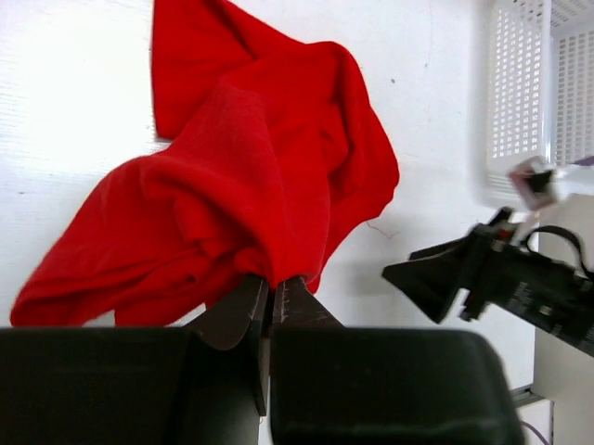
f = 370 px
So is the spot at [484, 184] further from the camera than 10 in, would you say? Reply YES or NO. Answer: YES.
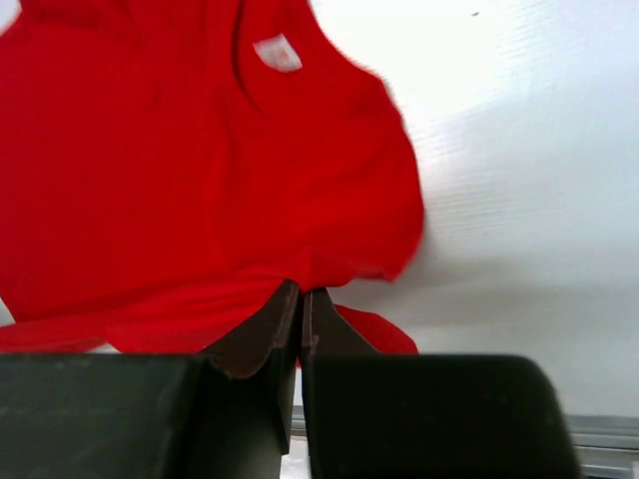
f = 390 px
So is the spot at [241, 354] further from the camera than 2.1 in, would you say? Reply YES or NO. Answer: YES.
